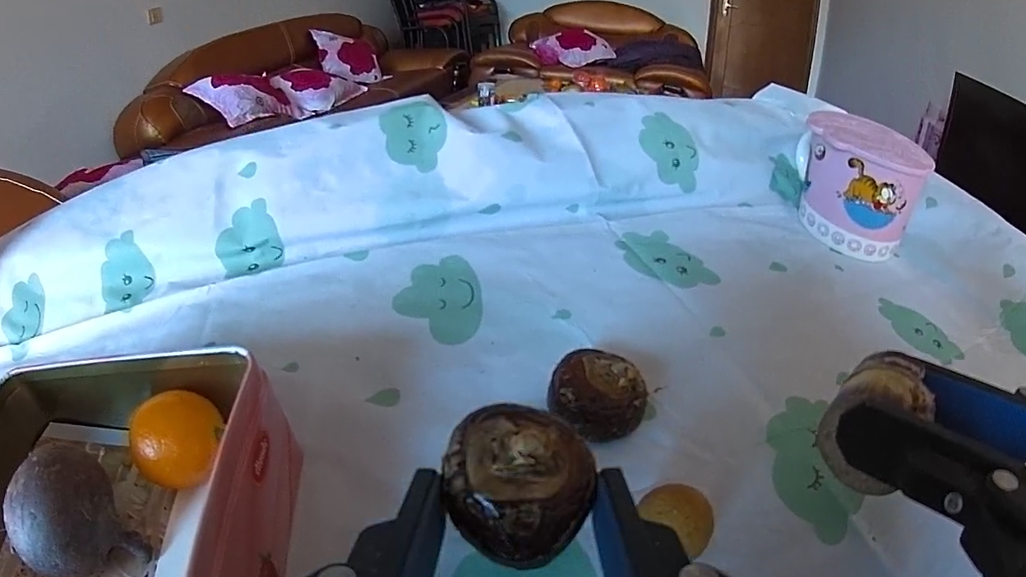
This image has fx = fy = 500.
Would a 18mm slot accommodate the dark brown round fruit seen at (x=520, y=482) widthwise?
No.
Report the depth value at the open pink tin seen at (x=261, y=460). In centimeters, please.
13.6cm.
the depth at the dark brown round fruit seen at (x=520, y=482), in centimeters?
10.7cm.
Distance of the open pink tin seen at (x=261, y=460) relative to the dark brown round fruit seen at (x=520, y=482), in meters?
0.083m.
